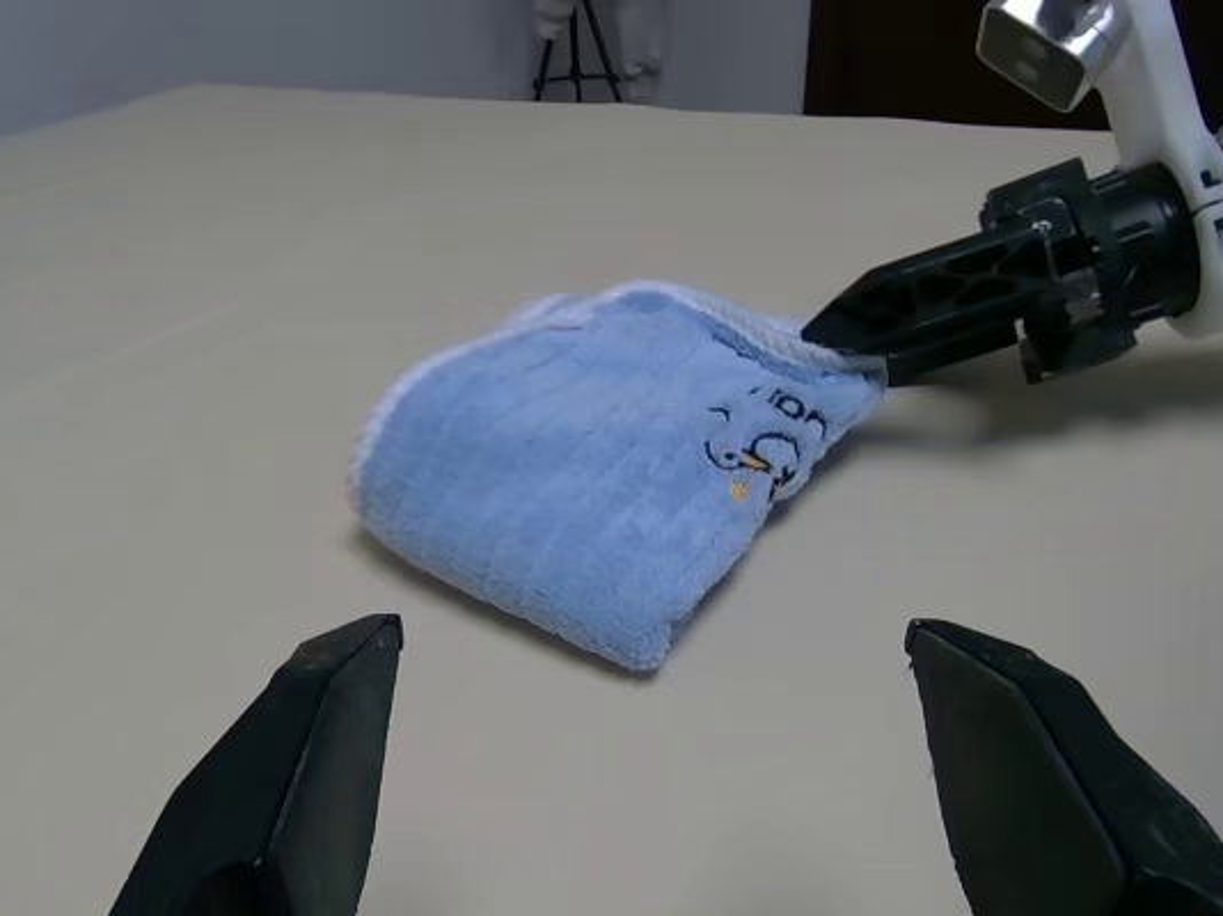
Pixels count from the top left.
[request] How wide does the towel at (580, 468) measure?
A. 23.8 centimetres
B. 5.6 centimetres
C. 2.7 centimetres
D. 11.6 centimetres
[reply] D.
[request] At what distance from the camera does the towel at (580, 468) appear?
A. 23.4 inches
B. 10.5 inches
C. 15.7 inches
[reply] B.
